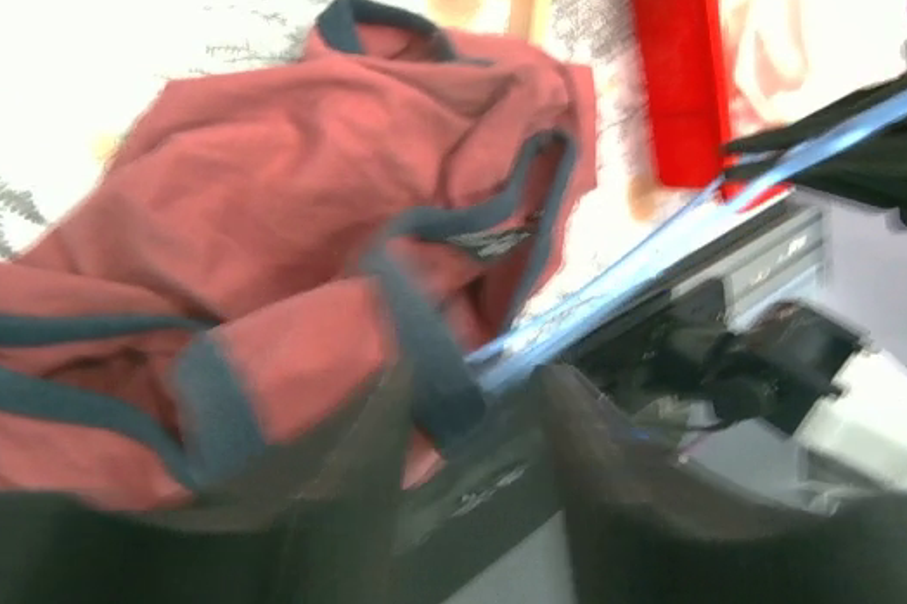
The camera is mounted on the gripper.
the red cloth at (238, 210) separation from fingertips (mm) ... 179
